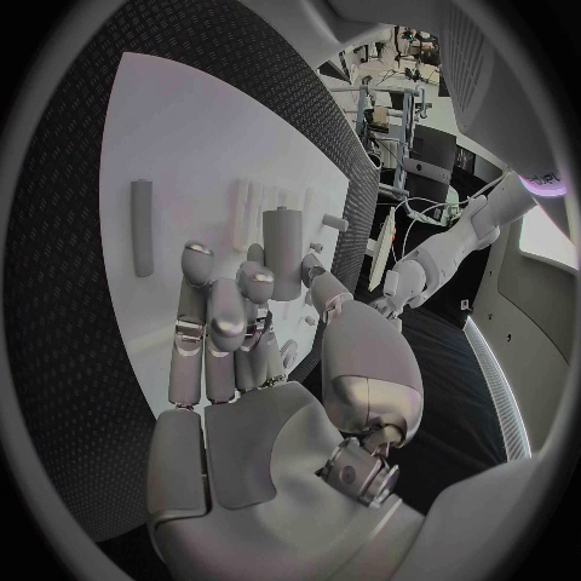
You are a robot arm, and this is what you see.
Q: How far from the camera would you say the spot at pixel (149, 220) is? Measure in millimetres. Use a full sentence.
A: The camera's distance to the spot at pixel (149, 220) comes out to 78 mm.
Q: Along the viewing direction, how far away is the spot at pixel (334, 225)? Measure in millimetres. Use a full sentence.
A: From the lens, the spot at pixel (334, 225) is about 247 mm away.
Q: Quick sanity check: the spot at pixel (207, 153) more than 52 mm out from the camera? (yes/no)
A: yes
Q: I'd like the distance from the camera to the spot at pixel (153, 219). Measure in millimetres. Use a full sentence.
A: Seen from the camera, the spot at pixel (153, 219) lies at a depth of 89 mm.
